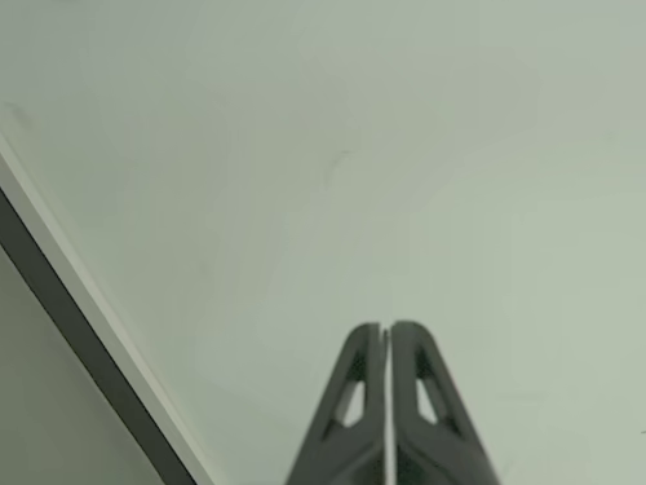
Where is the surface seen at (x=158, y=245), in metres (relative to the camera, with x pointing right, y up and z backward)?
(-0.167, -0.004, -0.659)

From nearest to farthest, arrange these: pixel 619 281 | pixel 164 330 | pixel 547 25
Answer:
pixel 547 25
pixel 619 281
pixel 164 330

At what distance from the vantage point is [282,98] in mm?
571

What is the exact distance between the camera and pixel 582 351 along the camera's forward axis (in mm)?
636

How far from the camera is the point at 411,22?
0.526 m

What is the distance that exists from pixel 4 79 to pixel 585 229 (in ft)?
1.817

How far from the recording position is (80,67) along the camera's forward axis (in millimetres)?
588

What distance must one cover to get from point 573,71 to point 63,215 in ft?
1.651

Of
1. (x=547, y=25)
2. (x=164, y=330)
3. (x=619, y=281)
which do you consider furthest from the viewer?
(x=164, y=330)

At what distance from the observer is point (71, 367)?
2.350 feet

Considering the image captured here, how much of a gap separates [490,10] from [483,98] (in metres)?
0.070

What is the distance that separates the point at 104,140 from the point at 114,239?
0.105m

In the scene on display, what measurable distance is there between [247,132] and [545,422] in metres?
0.449

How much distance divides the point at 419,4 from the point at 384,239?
21.4 centimetres

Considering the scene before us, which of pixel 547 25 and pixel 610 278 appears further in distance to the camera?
pixel 610 278

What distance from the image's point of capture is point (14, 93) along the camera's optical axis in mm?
610

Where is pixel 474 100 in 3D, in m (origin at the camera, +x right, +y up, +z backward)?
(0.131, 0.122, -0.545)

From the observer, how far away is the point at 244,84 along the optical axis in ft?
1.873

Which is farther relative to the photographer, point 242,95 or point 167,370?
point 167,370

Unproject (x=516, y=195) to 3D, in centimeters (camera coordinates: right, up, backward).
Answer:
(17.9, 4.3, -57.6)

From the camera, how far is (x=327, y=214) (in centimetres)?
61.4

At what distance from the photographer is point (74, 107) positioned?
60.6 centimetres
